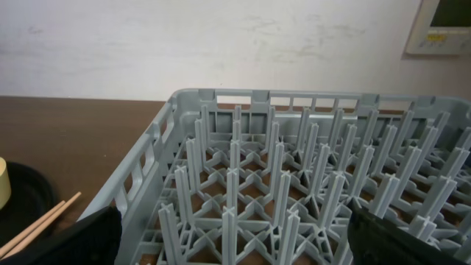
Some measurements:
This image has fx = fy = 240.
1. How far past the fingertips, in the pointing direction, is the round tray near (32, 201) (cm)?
around 17.6 centimeters
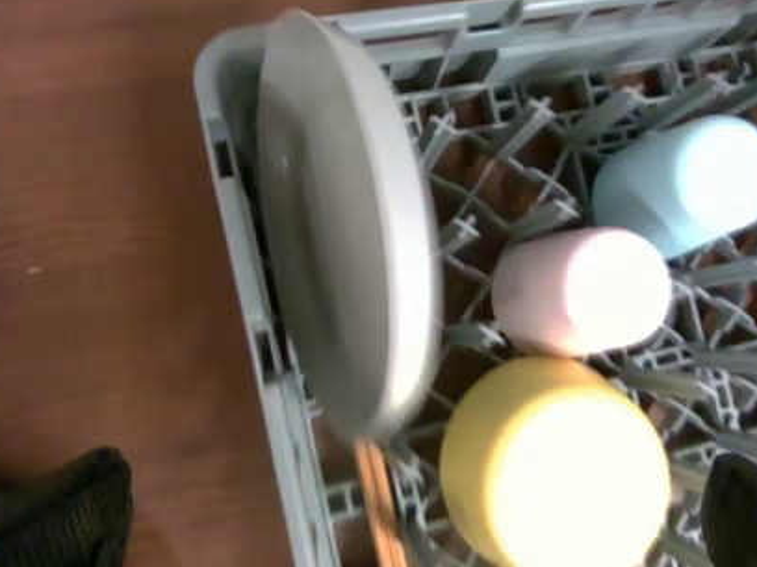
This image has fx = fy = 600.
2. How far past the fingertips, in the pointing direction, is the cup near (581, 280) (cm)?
around 18.6 centimeters
